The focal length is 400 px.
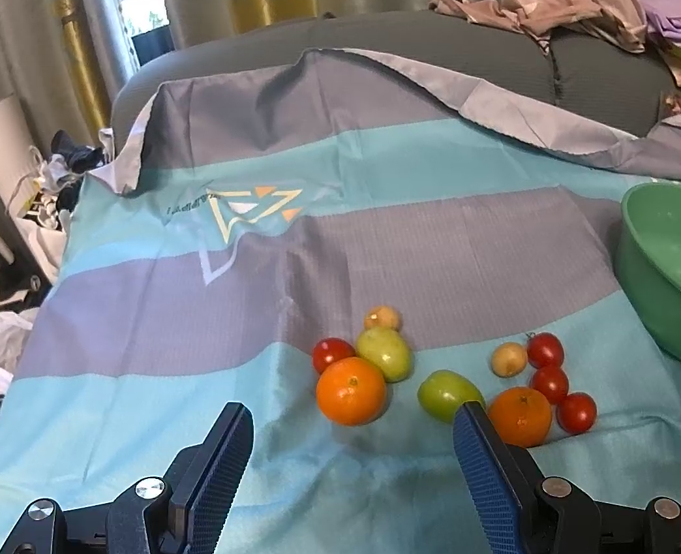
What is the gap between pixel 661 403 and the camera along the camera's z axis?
0.638 ft

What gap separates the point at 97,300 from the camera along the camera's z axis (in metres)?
0.401

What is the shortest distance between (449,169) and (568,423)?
373 millimetres

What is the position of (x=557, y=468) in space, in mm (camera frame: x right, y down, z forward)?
(125, 108, 187)

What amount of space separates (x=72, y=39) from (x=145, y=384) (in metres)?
1.029

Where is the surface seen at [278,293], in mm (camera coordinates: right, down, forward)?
(-52, 13, 332)

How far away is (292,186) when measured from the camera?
0.521m

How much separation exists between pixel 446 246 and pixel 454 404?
0.179 meters

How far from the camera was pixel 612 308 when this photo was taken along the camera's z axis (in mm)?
268

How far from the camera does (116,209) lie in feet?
1.750

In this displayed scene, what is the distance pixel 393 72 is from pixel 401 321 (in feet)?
1.341

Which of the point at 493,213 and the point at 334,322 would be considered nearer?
the point at 334,322

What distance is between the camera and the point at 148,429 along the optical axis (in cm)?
27.0

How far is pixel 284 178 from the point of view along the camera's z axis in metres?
0.545

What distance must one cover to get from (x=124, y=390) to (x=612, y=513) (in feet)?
1.142

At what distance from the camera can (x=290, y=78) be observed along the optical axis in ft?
1.791

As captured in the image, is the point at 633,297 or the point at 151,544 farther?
the point at 633,297

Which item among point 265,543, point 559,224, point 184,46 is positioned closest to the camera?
point 265,543

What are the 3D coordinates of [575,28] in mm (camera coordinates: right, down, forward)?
(409, -454, 525)

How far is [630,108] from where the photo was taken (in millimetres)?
535

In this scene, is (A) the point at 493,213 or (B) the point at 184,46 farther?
(B) the point at 184,46

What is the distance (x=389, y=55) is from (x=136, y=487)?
0.600 m

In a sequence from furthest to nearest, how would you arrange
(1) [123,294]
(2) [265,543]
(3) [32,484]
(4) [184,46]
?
1. (4) [184,46]
2. (1) [123,294]
3. (3) [32,484]
4. (2) [265,543]
